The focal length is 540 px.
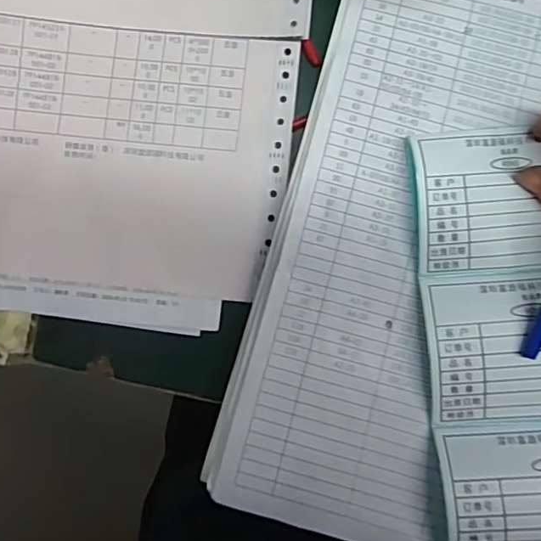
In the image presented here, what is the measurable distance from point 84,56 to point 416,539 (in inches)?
11.40

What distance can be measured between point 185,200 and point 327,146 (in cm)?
8.0

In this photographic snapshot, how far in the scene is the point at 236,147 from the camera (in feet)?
0.91

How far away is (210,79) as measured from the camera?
27.4cm

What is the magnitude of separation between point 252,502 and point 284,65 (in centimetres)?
21.1

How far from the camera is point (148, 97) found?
10.99 inches

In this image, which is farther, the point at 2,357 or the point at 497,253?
the point at 2,357

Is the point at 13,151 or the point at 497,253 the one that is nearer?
the point at 497,253

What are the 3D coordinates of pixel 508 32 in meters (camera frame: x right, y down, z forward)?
(0.119, -0.118, 0.245)

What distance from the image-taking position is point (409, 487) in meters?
0.27

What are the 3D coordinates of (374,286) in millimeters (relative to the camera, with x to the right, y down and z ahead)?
(51, 6, 266)

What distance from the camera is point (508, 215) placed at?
0.842 feet

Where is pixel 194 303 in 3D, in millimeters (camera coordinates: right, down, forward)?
(-38, 14, 288)

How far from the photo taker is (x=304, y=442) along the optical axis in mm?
273

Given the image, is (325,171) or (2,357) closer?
(325,171)

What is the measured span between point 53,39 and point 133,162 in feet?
0.26

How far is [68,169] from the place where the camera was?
28.8cm

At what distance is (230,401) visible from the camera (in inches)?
10.94

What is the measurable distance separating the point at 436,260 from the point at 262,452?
121 mm

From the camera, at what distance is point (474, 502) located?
9.97 inches

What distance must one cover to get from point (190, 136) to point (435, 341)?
158 mm
